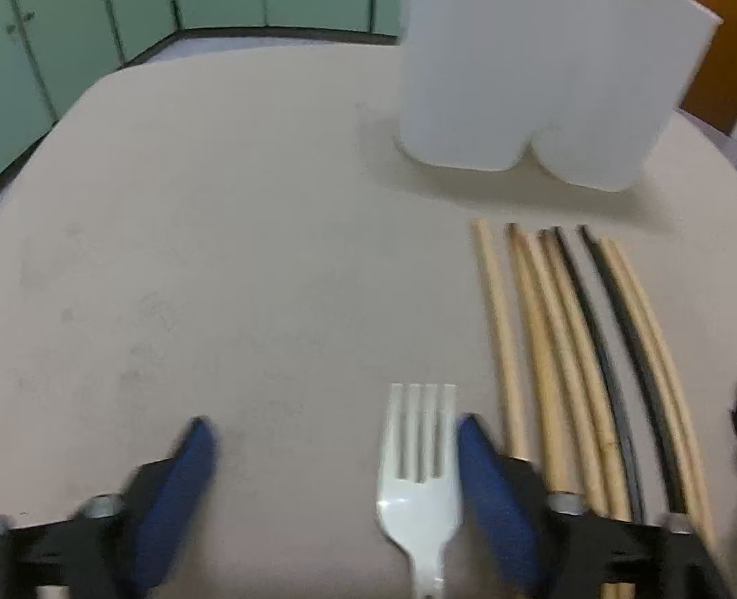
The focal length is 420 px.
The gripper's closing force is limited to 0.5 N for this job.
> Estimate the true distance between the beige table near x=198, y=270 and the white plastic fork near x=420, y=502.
It's about 11.1 cm.
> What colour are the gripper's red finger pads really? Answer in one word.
Blue
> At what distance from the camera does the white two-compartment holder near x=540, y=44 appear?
Maybe 13.6 cm.
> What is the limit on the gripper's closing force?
The closing force is limited to 0.5 N.
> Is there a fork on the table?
Yes, there is.
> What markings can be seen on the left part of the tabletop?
It has a few faint, darker smudges.
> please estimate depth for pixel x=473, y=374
Approximately 13.1 cm.
